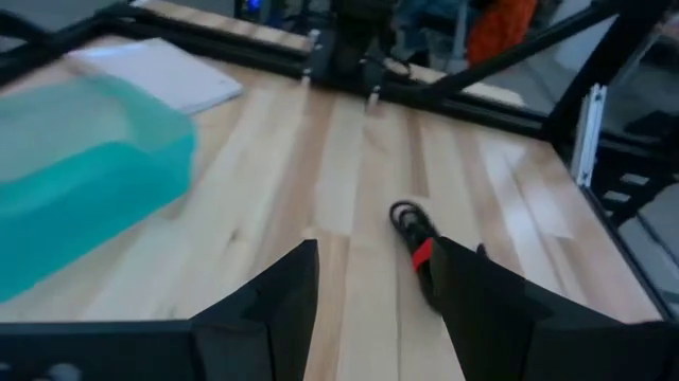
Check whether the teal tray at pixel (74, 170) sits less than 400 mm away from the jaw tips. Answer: yes
